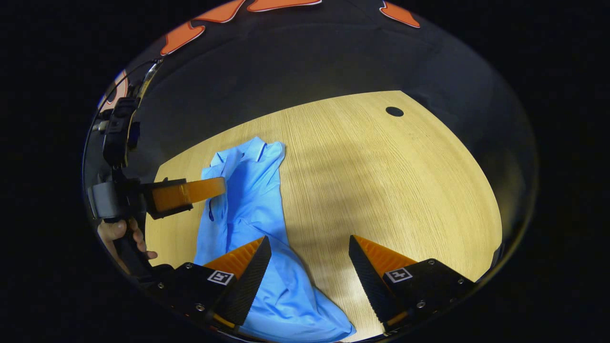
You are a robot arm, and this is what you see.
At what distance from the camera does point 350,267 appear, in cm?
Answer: 18 cm.
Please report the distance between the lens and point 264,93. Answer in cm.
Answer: 36 cm.
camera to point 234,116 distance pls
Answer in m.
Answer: 0.42 m.
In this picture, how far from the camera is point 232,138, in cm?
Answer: 43 cm.
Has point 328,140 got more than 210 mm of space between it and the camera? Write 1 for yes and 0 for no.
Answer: 1
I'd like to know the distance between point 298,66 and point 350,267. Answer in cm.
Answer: 49 cm.
